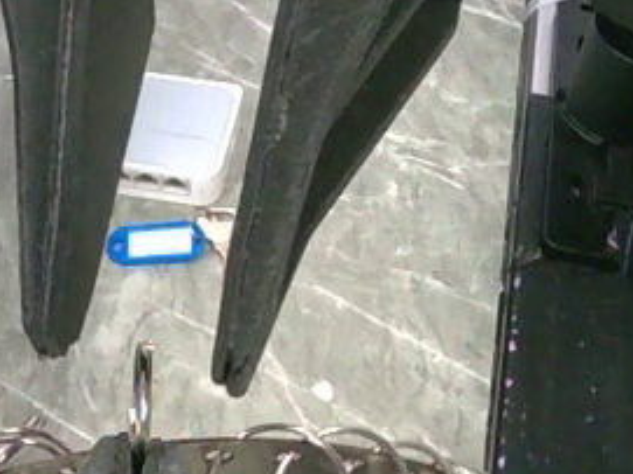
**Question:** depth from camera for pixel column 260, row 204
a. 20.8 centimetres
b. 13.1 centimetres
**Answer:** b

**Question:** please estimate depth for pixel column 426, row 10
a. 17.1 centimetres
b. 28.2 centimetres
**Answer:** a

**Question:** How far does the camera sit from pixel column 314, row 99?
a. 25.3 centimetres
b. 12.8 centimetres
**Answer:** b

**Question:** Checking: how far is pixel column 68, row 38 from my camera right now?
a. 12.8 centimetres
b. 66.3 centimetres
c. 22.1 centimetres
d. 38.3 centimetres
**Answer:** a

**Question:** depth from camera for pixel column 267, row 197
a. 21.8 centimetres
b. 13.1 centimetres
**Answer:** b

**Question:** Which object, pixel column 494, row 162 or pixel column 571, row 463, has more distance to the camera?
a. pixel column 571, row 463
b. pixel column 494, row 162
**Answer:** b

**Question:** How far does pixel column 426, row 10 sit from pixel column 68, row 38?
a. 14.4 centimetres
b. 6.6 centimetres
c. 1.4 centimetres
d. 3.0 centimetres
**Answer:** b

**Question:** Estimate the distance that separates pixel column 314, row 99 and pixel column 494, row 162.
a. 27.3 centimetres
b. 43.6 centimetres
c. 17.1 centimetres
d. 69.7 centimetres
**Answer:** b

